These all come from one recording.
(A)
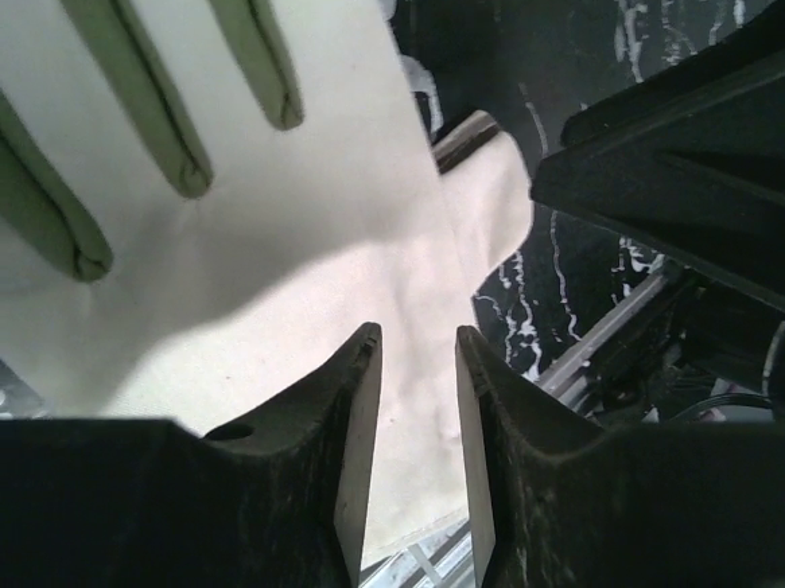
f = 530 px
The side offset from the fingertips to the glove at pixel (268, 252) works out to 5 cm to the left.
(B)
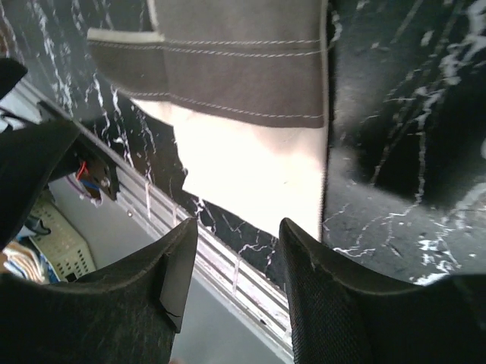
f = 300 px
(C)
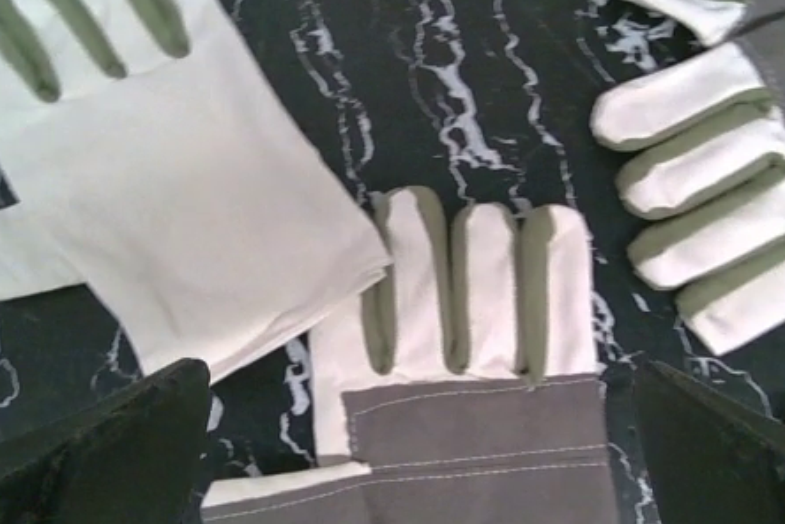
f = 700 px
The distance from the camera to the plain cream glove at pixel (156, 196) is 34 cm.
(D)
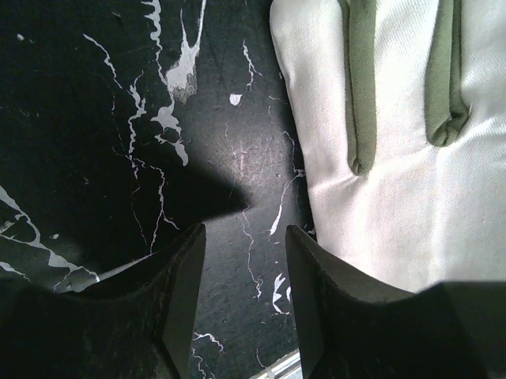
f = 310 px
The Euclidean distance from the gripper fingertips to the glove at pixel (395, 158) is 10 cm.
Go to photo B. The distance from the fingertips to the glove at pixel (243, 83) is 8 cm.
